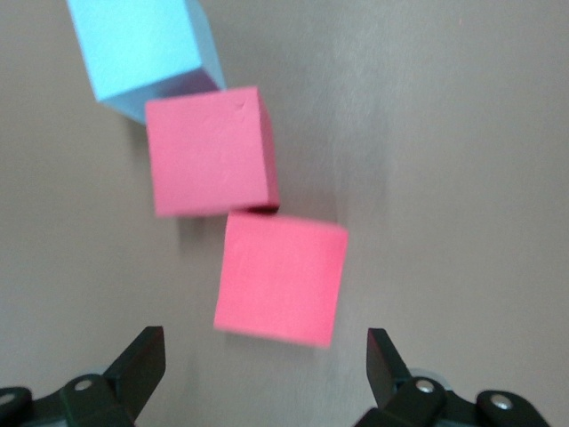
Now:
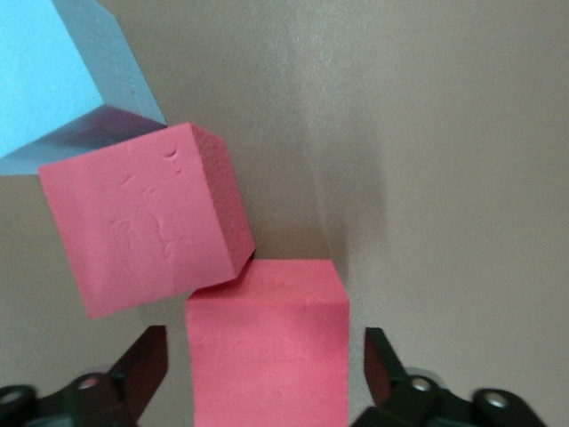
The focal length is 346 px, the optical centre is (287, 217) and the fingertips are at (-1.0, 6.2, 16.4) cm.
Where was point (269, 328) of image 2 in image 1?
[286, 246]
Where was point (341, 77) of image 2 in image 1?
[367, 86]
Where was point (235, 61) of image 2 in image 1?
[289, 62]
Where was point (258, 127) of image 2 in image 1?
[297, 112]
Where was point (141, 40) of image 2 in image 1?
[222, 37]
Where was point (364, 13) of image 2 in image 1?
[392, 42]
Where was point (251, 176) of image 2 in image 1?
[285, 149]
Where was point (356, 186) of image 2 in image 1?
[366, 169]
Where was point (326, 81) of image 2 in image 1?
[355, 87]
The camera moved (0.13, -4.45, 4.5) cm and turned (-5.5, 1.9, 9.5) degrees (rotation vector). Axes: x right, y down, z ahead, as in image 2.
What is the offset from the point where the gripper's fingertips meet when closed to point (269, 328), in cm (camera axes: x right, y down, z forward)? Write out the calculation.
Same point in image 1: (286, 246)
Lens distortion: small
Without the rotation = (286, 246) rotated by (5.5, -1.9, -9.5) degrees = (277, 214)
Parallax in y = 214 - 328 = -114 px
Pixels from centre = 214 - 217 = -3 px
Depth = (focal length * move down - pixels from centre * move ahead) / parallax = (346 * (-4.45) - (-3) * 4.5) / (-114) = (-1539.7 - (-13.5)) / (-114) = -1526.2 / (-114) = 13.4 cm
Right of the camera = (x - centre x) * depth / focal length = (269 - 287) * 13.4 / 346 = -0.7 cm
Down from the camera = (y - centre y) * depth / focal length = (328 - 217) * 13.4 / 346 = 4.3 cm
Offset = (right, down, depth) - fingertips = (-0.7, 4.3, 13.4) - (-1.0, 6.2, 16.4) = (0.3, -1.9, -3.0) cm
Between the fingers? no
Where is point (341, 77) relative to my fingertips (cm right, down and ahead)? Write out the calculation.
Same point in image 1: (367, 86)
Lens distortion: small
Without the rotation = (367, 86) rotated by (5.5, -1.9, -9.5) degrees = (332, 36)
Parallax in y = 36 - 77 = -41 px
Pixels from centre = 36 - 217 = -181 px
Depth = (focal length * move down - pixels from centre * move ahead) / parallax = (346 * (-4.45) - (-181) * 4.5) / (-41) = (-1539.7 - (-814.5)) / (-41) = -725.2 / (-41) = 17.7 cm
Right of the camera = (x - centre x) * depth / focal length = (341 - 287) * 17.7 / 346 = 2.8 cm
Down from the camera = (y - centre y) * depth / focal length = (77 - 217) * 17.7 / 346 = -7.2 cm
Offset = (right, down, depth) - fingertips = (2.8, -7.2, 17.7) - (-1.0, 6.2, 16.4) = (3.8, -13.4, 1.3) cm
Between the fingers? no
